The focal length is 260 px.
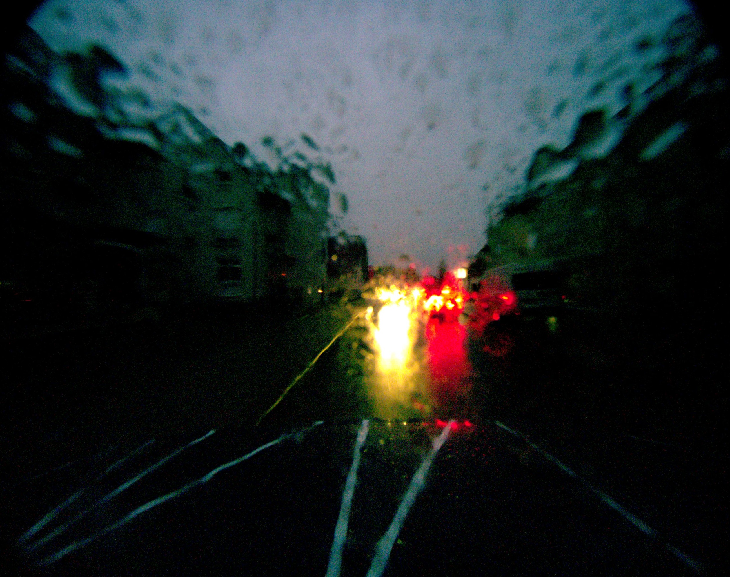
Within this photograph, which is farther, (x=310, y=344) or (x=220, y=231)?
(x=220, y=231)

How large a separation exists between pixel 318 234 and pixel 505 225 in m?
16.2

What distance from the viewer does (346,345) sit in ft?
25.8

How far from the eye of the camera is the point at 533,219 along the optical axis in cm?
1738

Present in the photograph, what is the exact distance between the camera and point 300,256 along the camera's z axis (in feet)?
63.5

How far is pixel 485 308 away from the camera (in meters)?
13.8

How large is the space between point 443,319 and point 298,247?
11.8 meters

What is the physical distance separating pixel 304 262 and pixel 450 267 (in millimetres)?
28889

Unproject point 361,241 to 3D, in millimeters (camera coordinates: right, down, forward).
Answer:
(-724, -6701, 34529)

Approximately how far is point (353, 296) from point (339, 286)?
2.21 meters

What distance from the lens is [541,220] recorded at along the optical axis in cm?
1652

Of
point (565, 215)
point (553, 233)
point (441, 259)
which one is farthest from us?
point (441, 259)

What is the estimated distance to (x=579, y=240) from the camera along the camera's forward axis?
41.2 feet

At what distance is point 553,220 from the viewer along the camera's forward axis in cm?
1505

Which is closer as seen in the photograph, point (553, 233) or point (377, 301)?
point (553, 233)

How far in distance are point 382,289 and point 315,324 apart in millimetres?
35243

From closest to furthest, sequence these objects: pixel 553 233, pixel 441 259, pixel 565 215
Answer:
pixel 565 215 → pixel 553 233 → pixel 441 259

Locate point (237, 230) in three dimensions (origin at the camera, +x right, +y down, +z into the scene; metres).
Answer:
(-8.37, -3.94, 16.62)

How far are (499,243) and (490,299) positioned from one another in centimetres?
1323

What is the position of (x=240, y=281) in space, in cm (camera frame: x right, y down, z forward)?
(-826, -67, 1676)

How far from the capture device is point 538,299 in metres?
10.1

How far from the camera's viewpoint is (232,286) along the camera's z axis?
1684cm

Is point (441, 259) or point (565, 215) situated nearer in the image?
point (565, 215)
